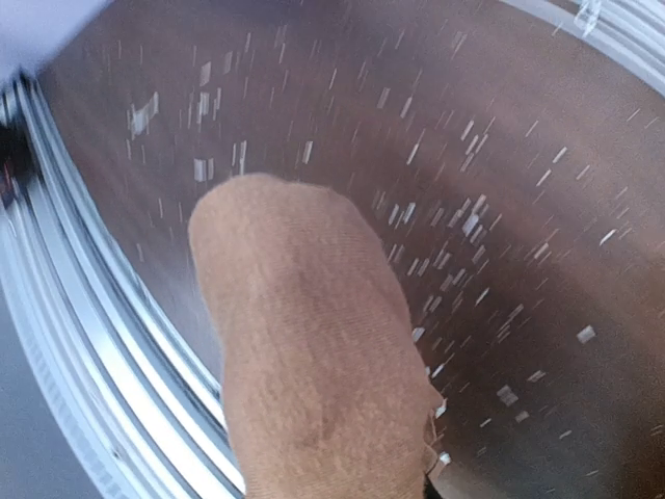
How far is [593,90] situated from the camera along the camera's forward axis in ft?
0.716

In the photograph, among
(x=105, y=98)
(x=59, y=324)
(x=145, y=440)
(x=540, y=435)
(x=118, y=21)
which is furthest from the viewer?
(x=118, y=21)

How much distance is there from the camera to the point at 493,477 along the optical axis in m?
0.165

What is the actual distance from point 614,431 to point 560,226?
143 millimetres

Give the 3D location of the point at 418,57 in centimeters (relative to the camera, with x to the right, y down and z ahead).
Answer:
(6.4, -15.1, 24.9)

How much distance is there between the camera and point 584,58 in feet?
0.747

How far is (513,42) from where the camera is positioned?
241 millimetres

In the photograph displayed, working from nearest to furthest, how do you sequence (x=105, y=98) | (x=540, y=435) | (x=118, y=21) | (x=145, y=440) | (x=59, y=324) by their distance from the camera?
(x=540, y=435), (x=145, y=440), (x=59, y=324), (x=105, y=98), (x=118, y=21)

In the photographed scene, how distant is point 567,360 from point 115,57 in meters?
0.522

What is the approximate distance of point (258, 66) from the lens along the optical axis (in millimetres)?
271

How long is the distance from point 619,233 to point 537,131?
0.093 metres

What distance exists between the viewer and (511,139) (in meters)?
0.219

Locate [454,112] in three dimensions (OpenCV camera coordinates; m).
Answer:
(0.084, -0.096, 0.230)

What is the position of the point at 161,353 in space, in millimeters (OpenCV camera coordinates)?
(-130, 79, 231)

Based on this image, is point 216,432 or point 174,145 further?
point 174,145

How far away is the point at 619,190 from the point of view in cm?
19.6

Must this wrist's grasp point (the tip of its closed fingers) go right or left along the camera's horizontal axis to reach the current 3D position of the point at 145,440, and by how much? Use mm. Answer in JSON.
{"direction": "left", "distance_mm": 139}

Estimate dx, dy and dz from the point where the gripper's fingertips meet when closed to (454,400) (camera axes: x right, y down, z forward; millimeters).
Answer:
(66, 34, 91)

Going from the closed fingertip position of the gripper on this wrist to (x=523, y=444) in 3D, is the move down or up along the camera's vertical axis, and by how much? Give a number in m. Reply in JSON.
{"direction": "down", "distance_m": 0.063}

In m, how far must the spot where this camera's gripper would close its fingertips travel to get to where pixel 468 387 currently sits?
0.121

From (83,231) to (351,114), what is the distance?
0.253 metres

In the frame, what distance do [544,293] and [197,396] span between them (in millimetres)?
237

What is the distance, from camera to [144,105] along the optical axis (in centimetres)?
28.5

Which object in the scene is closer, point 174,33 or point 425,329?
point 425,329

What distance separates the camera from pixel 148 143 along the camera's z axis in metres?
0.270

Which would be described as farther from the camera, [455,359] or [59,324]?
[59,324]

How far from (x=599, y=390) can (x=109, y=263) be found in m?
0.370
